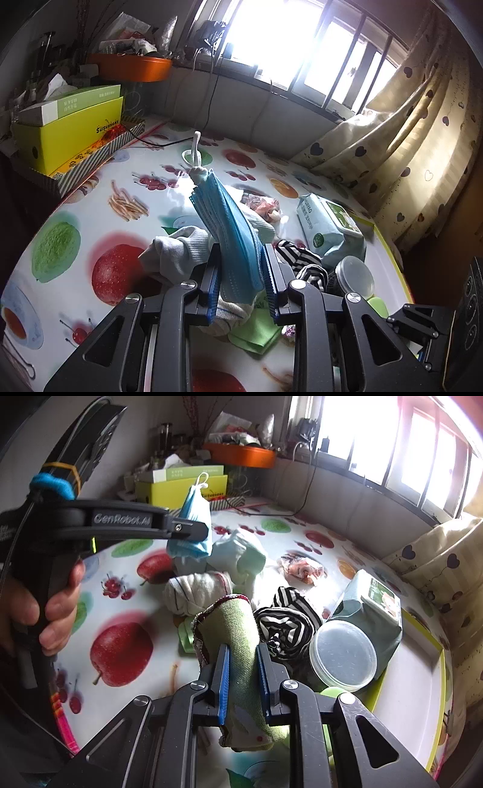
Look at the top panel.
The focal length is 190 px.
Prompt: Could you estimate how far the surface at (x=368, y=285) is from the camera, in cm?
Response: ~18.9 cm

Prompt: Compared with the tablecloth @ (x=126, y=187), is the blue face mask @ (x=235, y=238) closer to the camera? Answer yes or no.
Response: yes

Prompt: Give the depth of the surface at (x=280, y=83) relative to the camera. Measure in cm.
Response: ~54.2 cm

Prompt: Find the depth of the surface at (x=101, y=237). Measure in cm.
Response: ~18.0 cm

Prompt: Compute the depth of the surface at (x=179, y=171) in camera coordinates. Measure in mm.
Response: ~342 mm

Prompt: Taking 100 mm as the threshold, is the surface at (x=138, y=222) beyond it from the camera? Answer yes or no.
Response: yes

